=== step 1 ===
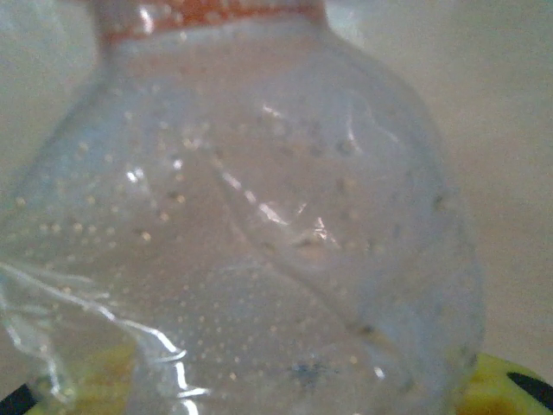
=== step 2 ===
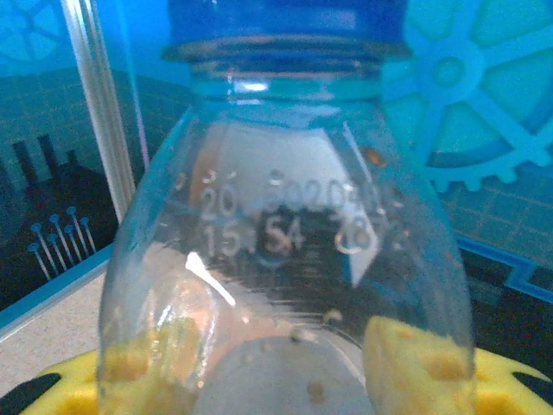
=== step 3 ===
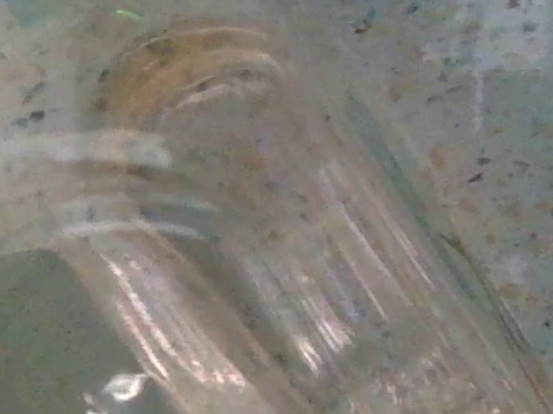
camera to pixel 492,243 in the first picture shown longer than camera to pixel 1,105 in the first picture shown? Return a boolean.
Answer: false
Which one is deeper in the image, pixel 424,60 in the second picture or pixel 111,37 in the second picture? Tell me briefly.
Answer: It's pixel 111,37 in the second picture.
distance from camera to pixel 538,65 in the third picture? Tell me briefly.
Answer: Roughly 102 millimeters from the viewpoint.
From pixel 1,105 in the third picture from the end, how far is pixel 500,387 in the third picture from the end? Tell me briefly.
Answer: approx 442 millimeters
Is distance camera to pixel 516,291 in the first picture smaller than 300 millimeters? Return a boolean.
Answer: true
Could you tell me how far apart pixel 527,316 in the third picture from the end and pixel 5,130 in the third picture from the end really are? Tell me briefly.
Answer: The distance is about 446 millimeters.
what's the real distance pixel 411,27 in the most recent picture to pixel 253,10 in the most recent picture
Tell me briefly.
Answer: Best guess: 26 millimeters.
